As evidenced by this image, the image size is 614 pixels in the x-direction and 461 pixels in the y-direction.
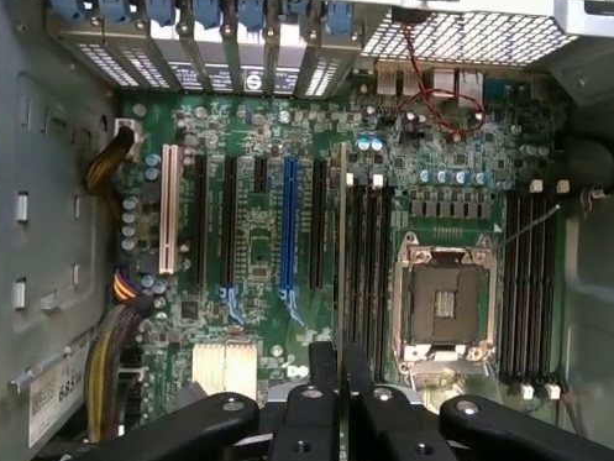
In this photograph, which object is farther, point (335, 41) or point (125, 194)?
point (125, 194)

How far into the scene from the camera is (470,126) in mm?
354

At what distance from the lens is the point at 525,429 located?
0.093m

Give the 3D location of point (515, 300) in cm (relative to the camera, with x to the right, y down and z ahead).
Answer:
(15.5, 5.2, 36.4)

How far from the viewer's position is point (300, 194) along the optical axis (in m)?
0.345

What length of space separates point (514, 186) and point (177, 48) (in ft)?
0.835

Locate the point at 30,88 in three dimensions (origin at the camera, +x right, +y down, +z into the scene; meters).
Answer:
(-0.125, -0.064, 0.213)

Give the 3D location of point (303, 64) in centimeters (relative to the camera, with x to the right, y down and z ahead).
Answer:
(-0.2, -9.1, 26.5)

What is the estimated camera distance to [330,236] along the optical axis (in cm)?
34.7

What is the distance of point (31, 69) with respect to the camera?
0.697 ft

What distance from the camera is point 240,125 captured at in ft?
1.111

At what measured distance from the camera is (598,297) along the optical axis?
337 millimetres

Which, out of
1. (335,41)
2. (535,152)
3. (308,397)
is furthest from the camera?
(535,152)

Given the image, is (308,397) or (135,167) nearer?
(308,397)

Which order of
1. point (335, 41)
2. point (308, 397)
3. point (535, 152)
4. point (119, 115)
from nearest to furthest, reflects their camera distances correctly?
point (308, 397) → point (335, 41) → point (119, 115) → point (535, 152)

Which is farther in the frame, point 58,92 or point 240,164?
point 240,164

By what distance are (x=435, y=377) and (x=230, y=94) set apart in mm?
251

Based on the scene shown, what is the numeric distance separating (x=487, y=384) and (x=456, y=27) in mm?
256

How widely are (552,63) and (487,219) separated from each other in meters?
0.115

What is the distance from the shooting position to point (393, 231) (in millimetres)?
353

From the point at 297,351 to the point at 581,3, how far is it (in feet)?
0.864

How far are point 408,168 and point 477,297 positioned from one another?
108 millimetres

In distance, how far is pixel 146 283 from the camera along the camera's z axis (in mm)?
330
